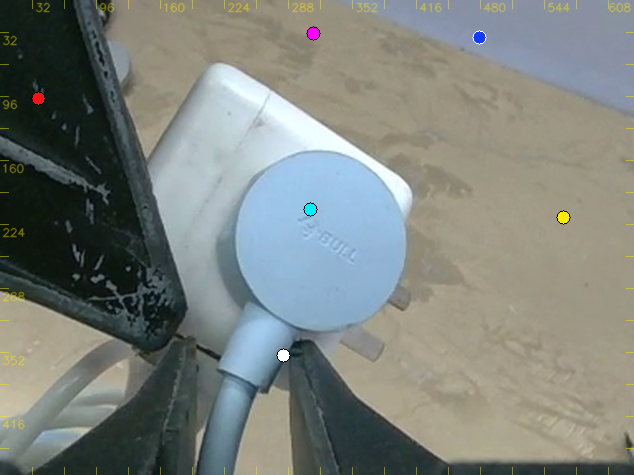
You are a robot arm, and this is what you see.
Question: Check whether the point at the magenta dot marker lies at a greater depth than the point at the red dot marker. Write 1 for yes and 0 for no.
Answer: 1

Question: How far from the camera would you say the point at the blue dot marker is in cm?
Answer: About 65.4cm

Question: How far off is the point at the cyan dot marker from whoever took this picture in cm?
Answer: About 13.7cm

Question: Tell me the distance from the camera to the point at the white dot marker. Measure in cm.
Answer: About 13.7cm

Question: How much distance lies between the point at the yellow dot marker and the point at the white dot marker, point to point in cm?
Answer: About 39.7cm

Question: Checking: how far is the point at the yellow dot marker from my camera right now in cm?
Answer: About 49.3cm

